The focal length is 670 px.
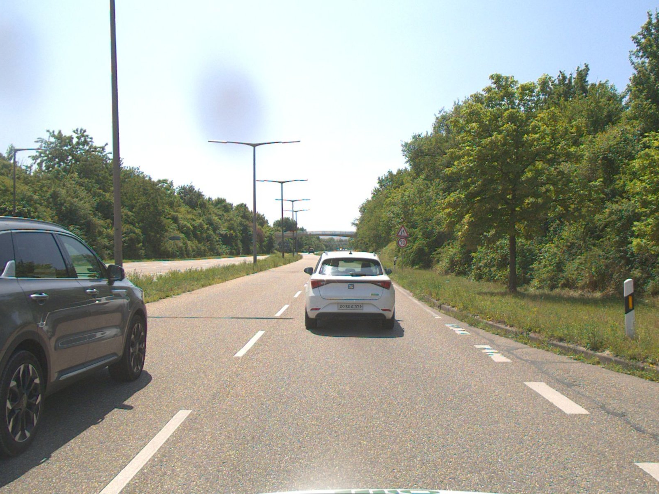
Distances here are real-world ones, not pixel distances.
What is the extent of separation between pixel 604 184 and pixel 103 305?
22.1 meters

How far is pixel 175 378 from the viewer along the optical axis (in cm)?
788

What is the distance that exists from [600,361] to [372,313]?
3.88 metres

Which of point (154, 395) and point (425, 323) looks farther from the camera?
point (425, 323)

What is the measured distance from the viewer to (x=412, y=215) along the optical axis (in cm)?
5263

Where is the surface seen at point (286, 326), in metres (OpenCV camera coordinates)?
(-0.86, 1.51, 13.34)

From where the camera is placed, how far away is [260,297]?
21433 millimetres

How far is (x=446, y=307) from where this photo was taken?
1684 centimetres

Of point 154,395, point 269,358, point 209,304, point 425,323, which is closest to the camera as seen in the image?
point 154,395

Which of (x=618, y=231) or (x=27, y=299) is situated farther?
(x=618, y=231)

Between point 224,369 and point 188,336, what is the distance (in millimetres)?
3284

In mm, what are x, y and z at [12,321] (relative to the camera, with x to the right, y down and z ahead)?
(-2232, 502, 4767)

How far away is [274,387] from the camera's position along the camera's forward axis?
7376 millimetres

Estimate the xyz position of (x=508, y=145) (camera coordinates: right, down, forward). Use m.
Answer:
(5.51, -2.97, 20.33)

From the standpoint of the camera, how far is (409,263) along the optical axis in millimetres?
48523

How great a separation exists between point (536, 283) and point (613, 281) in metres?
4.13

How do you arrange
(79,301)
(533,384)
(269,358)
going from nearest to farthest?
(79,301)
(533,384)
(269,358)

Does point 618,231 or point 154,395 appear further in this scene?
point 618,231

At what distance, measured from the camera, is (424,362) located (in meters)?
9.19

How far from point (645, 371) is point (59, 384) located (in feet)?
21.9

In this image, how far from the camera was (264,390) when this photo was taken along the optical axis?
729 centimetres

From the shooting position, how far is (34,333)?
5172mm

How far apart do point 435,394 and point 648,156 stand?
9.71 metres
